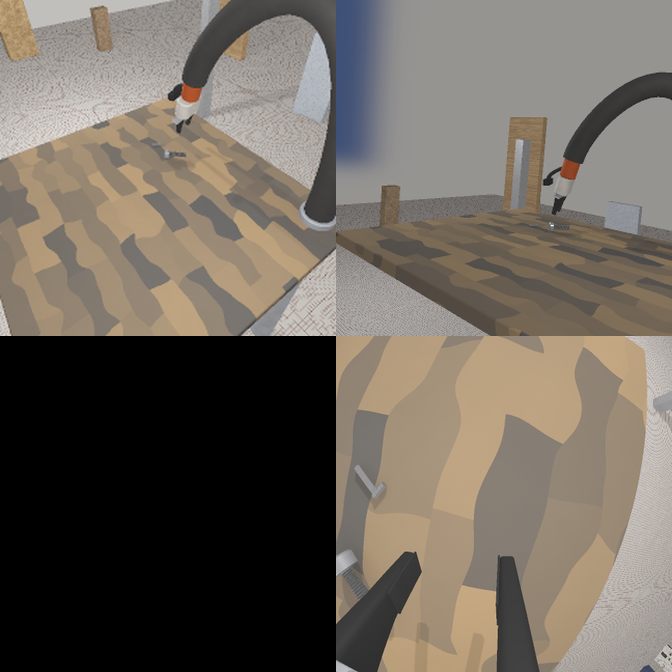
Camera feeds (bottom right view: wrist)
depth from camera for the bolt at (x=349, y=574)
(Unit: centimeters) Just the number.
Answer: 11.4
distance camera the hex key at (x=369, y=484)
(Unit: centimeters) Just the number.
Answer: 12.2
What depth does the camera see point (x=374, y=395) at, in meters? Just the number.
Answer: 0.118
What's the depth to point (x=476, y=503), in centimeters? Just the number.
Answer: 13.6
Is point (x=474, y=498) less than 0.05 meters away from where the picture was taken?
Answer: no
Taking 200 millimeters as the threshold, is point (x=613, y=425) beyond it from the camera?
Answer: no
